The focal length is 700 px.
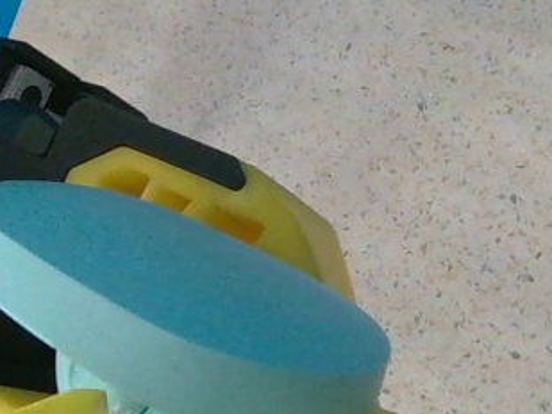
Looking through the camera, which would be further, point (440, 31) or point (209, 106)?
point (209, 106)

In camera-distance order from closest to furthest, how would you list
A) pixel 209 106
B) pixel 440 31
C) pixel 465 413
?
pixel 465 413, pixel 440 31, pixel 209 106

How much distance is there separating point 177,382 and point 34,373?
3.88 inches

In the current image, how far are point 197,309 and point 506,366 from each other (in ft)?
0.988

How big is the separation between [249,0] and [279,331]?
43.1 centimetres

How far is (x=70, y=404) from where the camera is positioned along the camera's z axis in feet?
0.270

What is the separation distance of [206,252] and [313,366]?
0.093ft

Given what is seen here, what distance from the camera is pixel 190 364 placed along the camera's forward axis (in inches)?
2.85

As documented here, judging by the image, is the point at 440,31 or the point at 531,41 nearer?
the point at 531,41

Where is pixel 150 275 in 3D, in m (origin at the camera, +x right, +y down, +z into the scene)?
(-0.015, 0.008, 0.085)

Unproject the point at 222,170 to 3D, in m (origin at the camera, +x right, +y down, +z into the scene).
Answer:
(-0.010, -0.007, 0.131)

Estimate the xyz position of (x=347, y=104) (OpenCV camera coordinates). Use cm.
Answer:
(4.2, -6.2, 42.3)

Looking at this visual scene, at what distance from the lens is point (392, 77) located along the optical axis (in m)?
0.407

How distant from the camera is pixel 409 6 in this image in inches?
15.99

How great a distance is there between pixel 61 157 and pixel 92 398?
0.070 meters

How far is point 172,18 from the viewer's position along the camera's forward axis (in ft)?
1.730

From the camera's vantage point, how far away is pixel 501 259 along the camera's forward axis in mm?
358

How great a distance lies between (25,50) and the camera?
0.159 metres

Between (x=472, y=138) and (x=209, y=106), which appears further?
(x=209, y=106)

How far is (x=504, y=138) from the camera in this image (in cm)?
36.5

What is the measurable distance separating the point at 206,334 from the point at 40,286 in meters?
0.021

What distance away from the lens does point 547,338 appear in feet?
1.120

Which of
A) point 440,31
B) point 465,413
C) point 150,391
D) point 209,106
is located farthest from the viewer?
point 209,106
